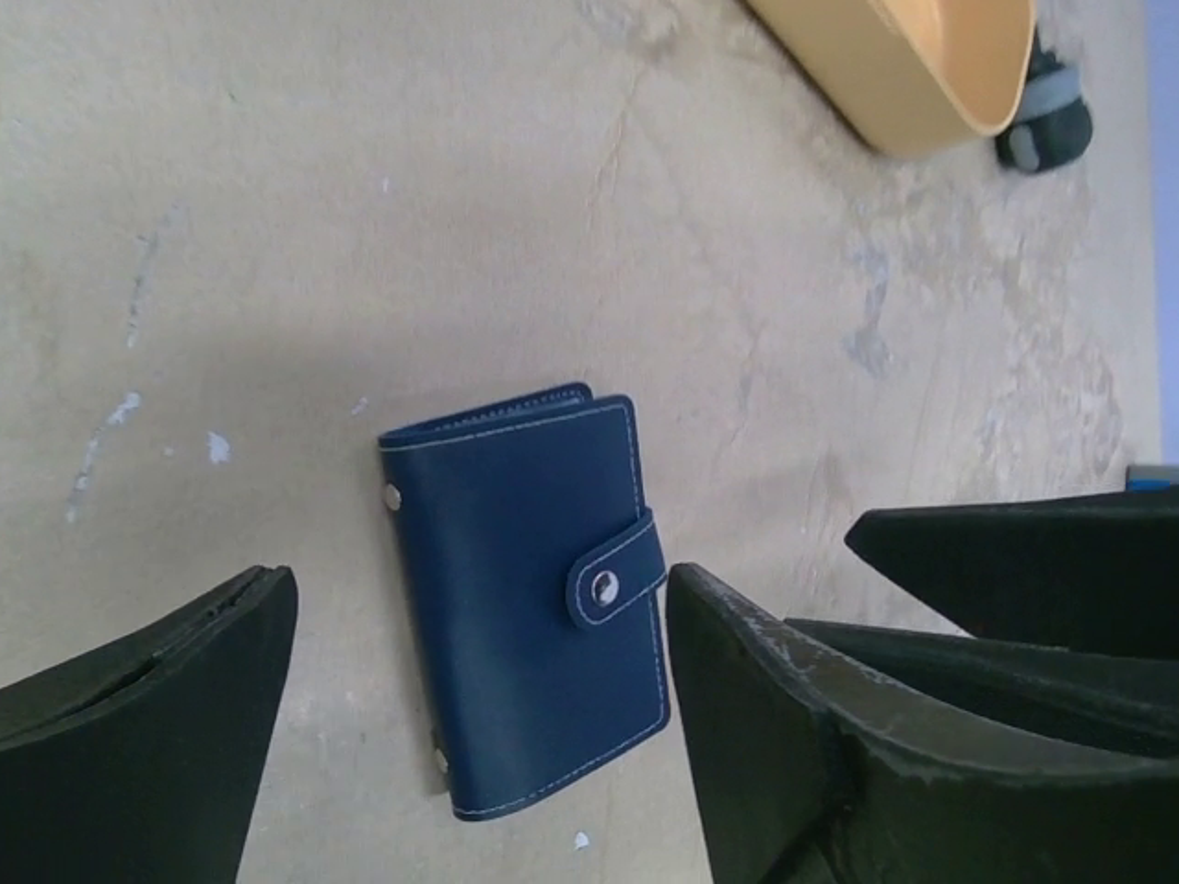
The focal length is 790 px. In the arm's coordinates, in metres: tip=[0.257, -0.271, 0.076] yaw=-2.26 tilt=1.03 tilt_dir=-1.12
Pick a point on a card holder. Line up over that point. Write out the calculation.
Card holder: at (531, 547)
Where the gripper would land: (340, 560)
Error right in the image ≈ 0.045 m
Error up in the image ≈ 0.003 m
Image right, in the arm's axes = (cos(yaw), sin(yaw)) = (cos(-2.26), sin(-2.26)) = (-0.636, -0.772)
Image up, in the arm's axes = (-sin(yaw), cos(yaw)) = (0.772, -0.636)
Move = error right × image right + error up × image up = 0.045 × (-0.636, -0.772) + 0.003 × (0.772, -0.636) = (-0.026, -0.037) m
Goal = tip + move = (0.257, -0.271) + (-0.026, -0.037) = (0.231, -0.308) m
Length of the move = √((-0.026)² + (-0.037)²) = 0.045 m
Lined up already (within 0.02 m)? 0.045 ≥ 0.02, so no
